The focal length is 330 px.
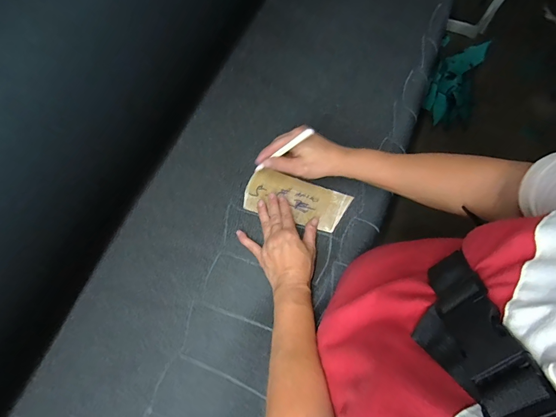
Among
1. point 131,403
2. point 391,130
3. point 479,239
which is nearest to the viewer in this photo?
point 479,239

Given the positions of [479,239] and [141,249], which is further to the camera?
[141,249]

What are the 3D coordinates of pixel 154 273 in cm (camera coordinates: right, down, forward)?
(-18.1, 9.5, 49.7)

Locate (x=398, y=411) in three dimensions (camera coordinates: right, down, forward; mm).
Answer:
(77, 129, 210)

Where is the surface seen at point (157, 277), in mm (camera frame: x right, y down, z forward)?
(-175, 101, 496)

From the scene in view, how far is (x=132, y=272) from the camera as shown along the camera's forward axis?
496mm

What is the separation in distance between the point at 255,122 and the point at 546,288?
452 millimetres

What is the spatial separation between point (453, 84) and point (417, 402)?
1393 millimetres

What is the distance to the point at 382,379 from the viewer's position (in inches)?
9.31

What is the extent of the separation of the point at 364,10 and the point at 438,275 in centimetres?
53.0

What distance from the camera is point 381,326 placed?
28.8 centimetres

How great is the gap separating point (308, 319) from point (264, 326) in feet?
0.313

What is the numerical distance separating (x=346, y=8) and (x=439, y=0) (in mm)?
178

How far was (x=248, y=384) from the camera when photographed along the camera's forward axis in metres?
0.454

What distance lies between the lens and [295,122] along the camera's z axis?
1.802ft

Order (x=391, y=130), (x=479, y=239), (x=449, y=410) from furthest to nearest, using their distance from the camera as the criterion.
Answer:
(x=391, y=130) → (x=479, y=239) → (x=449, y=410)

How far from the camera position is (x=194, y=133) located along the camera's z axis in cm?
53.5

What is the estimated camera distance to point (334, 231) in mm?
510

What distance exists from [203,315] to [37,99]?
0.437 meters

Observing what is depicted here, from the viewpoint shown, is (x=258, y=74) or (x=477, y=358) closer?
(x=477, y=358)

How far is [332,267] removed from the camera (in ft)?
1.588

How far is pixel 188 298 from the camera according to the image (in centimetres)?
49.0

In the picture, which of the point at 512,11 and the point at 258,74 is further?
the point at 512,11
